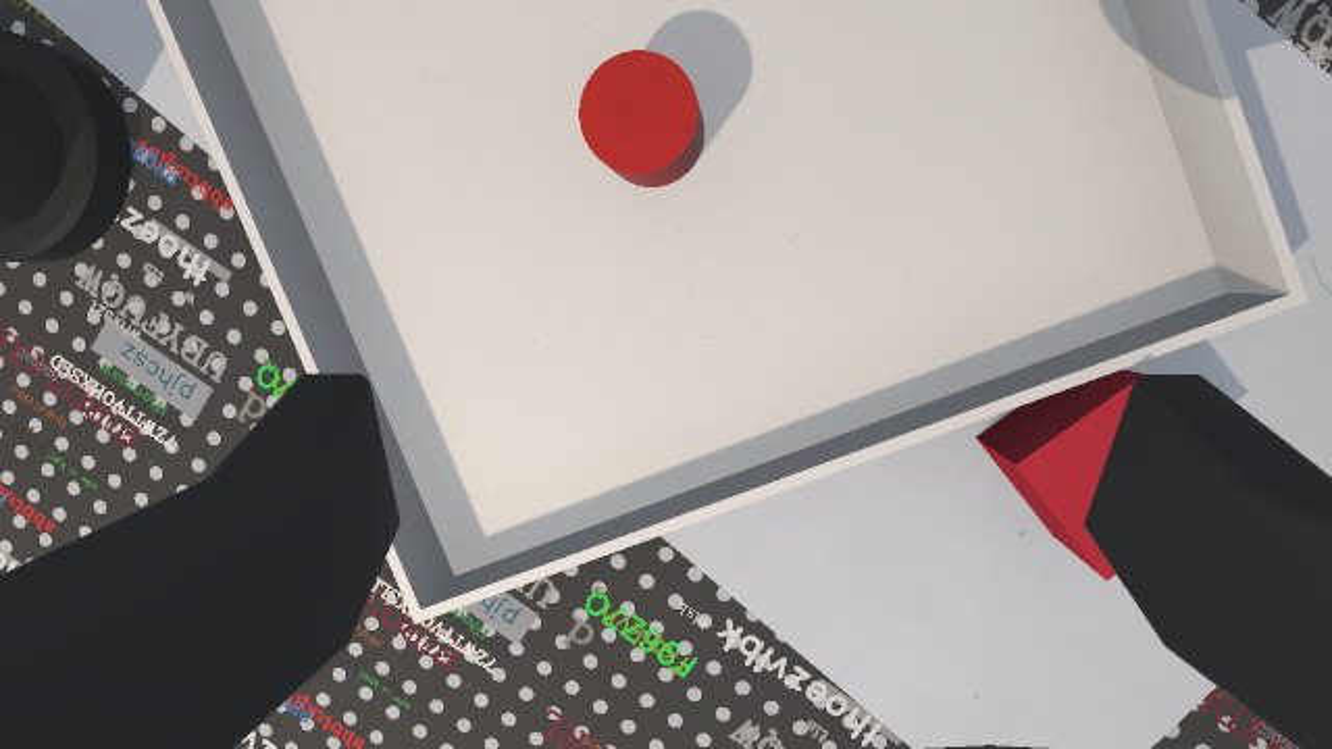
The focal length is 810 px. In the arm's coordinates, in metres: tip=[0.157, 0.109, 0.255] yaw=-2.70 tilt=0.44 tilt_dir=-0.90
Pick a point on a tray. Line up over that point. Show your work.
Tray: at (735, 290)
Going straight down, the gripper lands at: (751, 340)
Offset right in the picture: about -0.005 m
Offset up in the picture: about 0.019 m
Picture right, in the arm's axes = (cos(yaw), sin(yaw)) = (cos(-2.70), sin(-2.70)) = (-0.904, -0.427)
Picture up, in the arm's axes = (-sin(yaw), cos(yaw)) = (0.427, -0.904)
Move = offset right * picture right + offset up * picture up = -0.005 * (-0.904, -0.427) + 0.019 * (0.427, -0.904) = (0.013, -0.015) m
Target = tip + move = (0.157, 0.109) + (0.013, -0.015) = (0.170, 0.094) m
Distance to move = sqrt(0.013^2 + (-0.015)^2) = 0.01985 m
Lined up already (within 0.02 m)? 0.01985 < 0.02, so yes
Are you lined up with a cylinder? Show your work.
Cylinder: at (642, 117)
Going straight down, the gripper lands at: (751, 340)
Offset right in the picture: about -0.036 m
Offset up in the picture: about 0.076 m
Picture right, in the arm's axes = (cos(yaw), sin(yaw)) = (cos(-2.70), sin(-2.70)) = (-0.904, -0.427)
Picture up, in the arm's axes = (-sin(yaw), cos(yaw)) = (0.427, -0.904)
Move = offset right * picture right + offset up * picture up = -0.036 * (-0.904, -0.427) + 0.076 * (0.427, -0.904) = (0.065, -0.053) m
Target = tip + move = (0.157, 0.109) + (0.065, -0.053) = (0.222, 0.056) m
Distance to move = sqrt(0.065^2 + (-0.053)^2) = 0.084 m
Lined up (within 0.02 m)? 0.084 >= 0.02, so no
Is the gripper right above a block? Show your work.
Block: at (1062, 456)
Going straight down, the gripper lands at: (751, 340)
Offset right in the picture: about 0.100 m
Offset up in the picture: about -0.033 m
Picture right, in the arm's axes = (cos(yaw), sin(yaw)) = (cos(-2.70), sin(-2.70)) = (-0.904, -0.427)
Picture up, in the arm's axes = (-sin(yaw), cos(yaw)) = (0.427, -0.904)
Move = offset right * picture right + offset up * picture up = 0.100 * (-0.904, -0.427) + (-0.033) * (0.427, -0.904) = (-0.104, -0.013) m
Target = tip + move = (0.157, 0.109) + (-0.104, -0.013) = (0.053, 0.096) m
Distance to move = sqrt((-0.104)^2 + (-0.013)^2) = 0.105 m
Lined up (within 0.02 m)? 0.105 >= 0.02, so no
